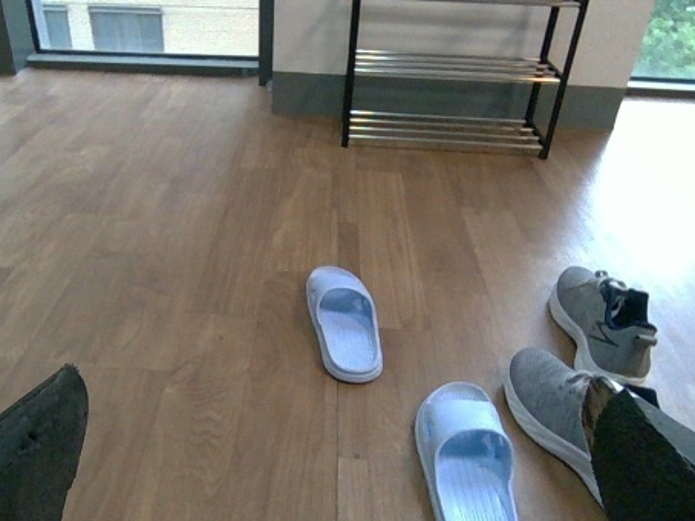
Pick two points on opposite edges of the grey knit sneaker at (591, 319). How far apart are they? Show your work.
Actual span ≈ 15.7 cm
Edge pixels: (550, 307), (655, 340)
Span in pixels = √((655 - 550)² + (340 - 307)²) = 110 px
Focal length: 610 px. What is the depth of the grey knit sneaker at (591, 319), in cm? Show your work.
Distance from the camera = focal length · actual span / span in pixels = 610 · 15.7 / 110 = 87.1 cm
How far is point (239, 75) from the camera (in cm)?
205.9
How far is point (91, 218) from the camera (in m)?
1.200
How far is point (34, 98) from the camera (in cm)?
186.0
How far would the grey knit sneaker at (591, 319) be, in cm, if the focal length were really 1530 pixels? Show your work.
Distance from the camera = focal length · actual span / span in pixels = 1530 · 15.7 / 110 = 218.4 cm
